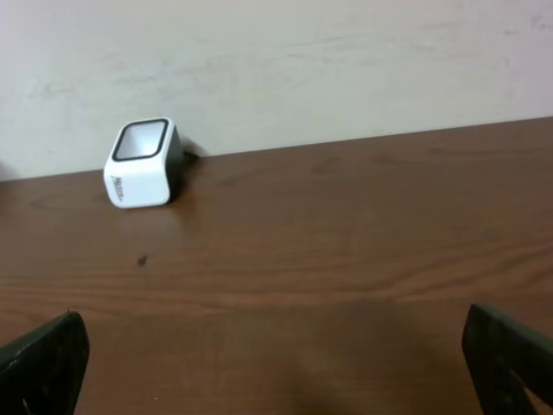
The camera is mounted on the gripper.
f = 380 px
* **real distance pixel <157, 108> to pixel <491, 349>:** 594 millimeters
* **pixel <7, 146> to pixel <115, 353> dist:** 531 millimeters
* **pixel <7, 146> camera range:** 644 millimeters
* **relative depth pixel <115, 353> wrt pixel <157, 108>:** -288 millimeters
